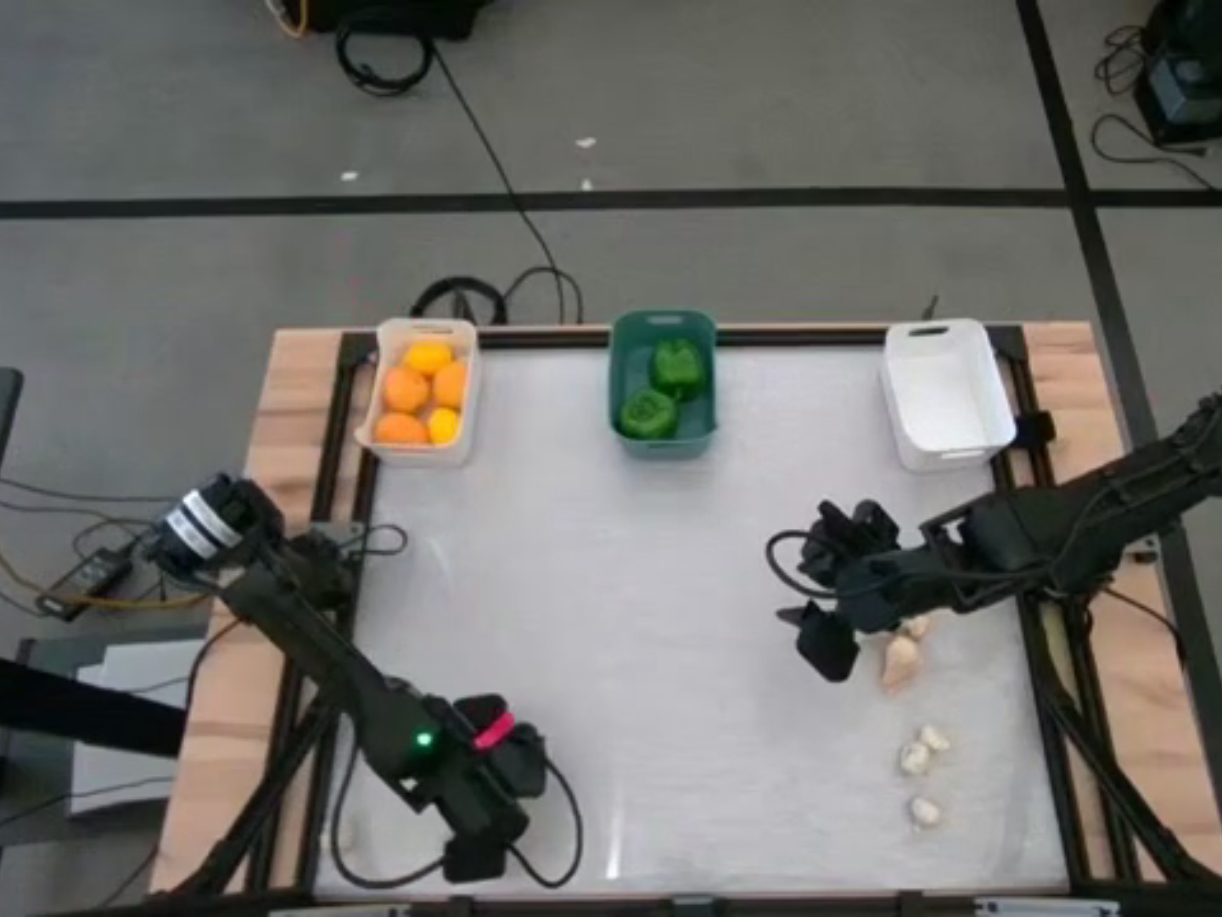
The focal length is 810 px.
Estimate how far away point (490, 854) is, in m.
0.73
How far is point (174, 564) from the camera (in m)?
0.66
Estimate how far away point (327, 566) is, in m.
0.90
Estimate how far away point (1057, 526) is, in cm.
64.8
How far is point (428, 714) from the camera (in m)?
0.70
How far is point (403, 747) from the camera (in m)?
0.70
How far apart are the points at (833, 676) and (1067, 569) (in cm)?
34.0
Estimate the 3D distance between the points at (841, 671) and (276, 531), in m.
0.51
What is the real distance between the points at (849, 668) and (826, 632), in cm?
4.2
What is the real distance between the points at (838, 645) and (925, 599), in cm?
11.6
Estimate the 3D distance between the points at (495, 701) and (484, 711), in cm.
1.5
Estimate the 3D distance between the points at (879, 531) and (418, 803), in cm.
50.1
